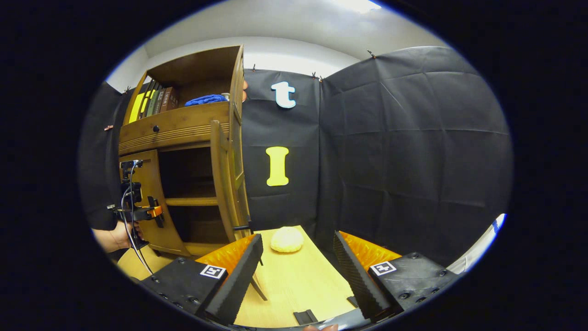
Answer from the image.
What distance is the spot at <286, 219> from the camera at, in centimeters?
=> 111.2 centimeters.
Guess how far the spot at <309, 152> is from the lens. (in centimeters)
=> 114.4 centimeters.
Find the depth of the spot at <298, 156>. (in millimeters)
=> 1108 millimeters.
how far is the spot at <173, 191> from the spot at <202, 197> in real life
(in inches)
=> 9.1 inches.
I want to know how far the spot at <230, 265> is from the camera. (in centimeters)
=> 7.9 centimeters.
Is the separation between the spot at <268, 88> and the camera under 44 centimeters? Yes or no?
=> No.
